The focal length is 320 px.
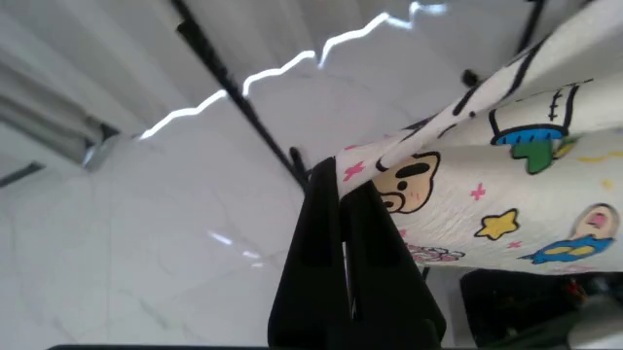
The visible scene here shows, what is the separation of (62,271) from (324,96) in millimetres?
1320

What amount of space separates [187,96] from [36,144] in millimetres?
652

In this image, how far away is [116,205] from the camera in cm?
138.4

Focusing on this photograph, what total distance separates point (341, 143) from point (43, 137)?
128.5cm

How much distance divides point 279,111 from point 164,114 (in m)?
0.576

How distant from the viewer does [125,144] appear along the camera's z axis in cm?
153.2

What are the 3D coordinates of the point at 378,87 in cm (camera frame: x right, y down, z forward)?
(28.6, -37.6, 129.4)

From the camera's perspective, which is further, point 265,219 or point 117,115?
point 117,115

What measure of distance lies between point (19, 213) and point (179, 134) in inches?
34.54

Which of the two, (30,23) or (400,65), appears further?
(400,65)

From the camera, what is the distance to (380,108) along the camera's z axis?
1.249m

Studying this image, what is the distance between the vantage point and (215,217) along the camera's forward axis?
123.4 cm

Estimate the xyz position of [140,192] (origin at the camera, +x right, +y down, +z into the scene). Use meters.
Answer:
(-0.737, 0.060, 1.382)

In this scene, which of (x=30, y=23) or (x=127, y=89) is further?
(x=127, y=89)

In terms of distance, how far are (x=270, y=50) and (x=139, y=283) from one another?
109.3cm

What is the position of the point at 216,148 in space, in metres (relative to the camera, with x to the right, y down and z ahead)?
(-0.400, -0.131, 1.378)

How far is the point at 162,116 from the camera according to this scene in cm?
150.0

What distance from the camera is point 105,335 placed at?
3.716 ft

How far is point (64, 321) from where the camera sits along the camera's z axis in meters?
1.202

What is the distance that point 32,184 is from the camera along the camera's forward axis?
5.173ft

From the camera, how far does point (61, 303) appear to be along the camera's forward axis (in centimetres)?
124.0
